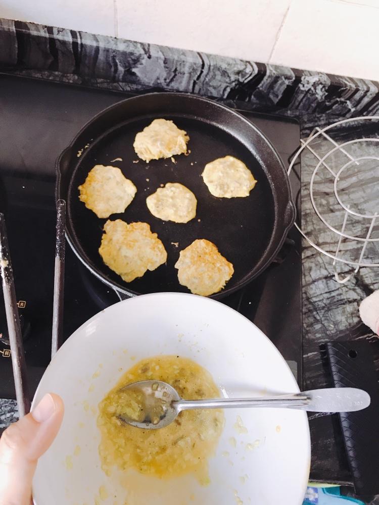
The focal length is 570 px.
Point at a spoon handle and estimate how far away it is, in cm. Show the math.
Location: (292, 401)
Endpoints: (172, 404), (369, 399)
Span in the image = sqrt((369 - 172)^2 + (404 - 399)^2) = 197 px
True span: about 15.6 cm
Depth = focal length * true span / span in the image = 570 * 15.6 / 197 = 45.1 cm
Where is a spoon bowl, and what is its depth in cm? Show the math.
Location: (152, 404)
Endpoints: (125, 422), (175, 389)
Span in the image = sqrt((175 - 125)^2 + (422 - 389)^2) = 60 px
True span: about 5.2 cm
Depth = focal length * true span / span in the image = 570 * 5.2 / 60 = 49.4 cm
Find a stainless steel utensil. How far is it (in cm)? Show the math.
Location: (172, 404)
Endpoints: (117, 416), (368, 398)
Span in the image = sqrt((368 - 117)^2 + (416 - 398)^2) = 252 px
True span: about 20.6 cm
Depth = focal length * true span / span in the image = 570 * 20.6 / 252 = 46.6 cm
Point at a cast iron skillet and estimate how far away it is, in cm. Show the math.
Location: (214, 216)
Endpoints: (56, 161), (293, 216)
Span in the image = sqrt((293 - 56)^2 + (216 - 161)^2) = 243 px
True span: about 27.6 cm
Depth = focal length * true span / span in the image = 570 * 27.6 / 243 = 64.7 cm
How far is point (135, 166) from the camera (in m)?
0.65
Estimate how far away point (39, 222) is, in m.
0.62
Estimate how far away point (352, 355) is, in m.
0.57
